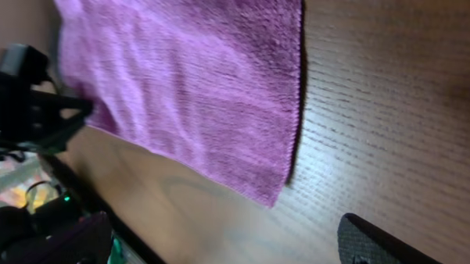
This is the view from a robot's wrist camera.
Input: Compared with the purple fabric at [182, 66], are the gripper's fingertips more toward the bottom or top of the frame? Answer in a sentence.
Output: The gripper's fingertips are closer to the bottom edge than the purple fabric at [182, 66].
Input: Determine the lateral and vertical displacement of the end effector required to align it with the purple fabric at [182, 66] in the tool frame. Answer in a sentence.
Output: Move 3.0 centimeters to the left and 4.2 centimeters up.
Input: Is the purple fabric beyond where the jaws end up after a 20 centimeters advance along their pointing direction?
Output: No.
